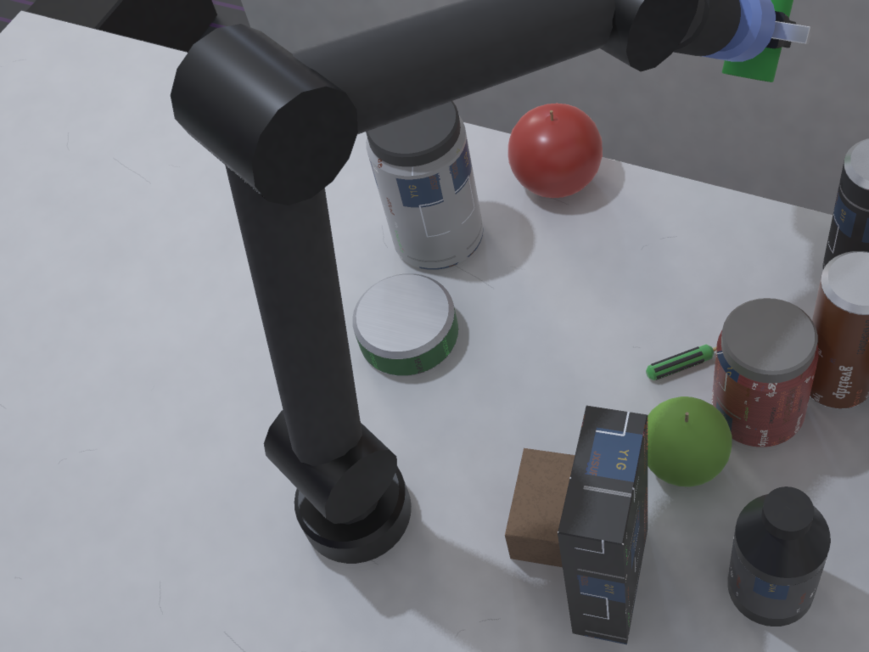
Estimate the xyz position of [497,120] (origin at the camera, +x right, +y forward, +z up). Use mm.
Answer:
(90, 1650, 293)

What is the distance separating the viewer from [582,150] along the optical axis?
0.98m

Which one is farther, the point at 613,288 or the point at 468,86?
the point at 613,288

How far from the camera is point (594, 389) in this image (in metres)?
0.92

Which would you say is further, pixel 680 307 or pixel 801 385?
pixel 680 307

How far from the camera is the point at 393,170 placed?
907 mm

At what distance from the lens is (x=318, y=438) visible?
0.75 meters

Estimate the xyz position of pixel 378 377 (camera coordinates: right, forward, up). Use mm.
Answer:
(-47, 956, -42)

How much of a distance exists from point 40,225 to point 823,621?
0.78 meters

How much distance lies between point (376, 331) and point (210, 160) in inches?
12.01

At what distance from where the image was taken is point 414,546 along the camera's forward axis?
0.87 m

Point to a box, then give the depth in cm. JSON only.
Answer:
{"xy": [538, 507], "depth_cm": 82.1}

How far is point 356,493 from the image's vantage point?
2.604 ft

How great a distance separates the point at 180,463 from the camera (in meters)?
0.94

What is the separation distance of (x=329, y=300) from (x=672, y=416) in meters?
0.29

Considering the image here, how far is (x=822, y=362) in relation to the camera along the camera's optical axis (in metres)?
0.84

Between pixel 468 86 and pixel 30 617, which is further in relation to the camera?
pixel 30 617

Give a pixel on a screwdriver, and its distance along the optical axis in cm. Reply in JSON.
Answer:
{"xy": [680, 362], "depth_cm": 90.6}

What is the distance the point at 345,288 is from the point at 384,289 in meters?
0.06
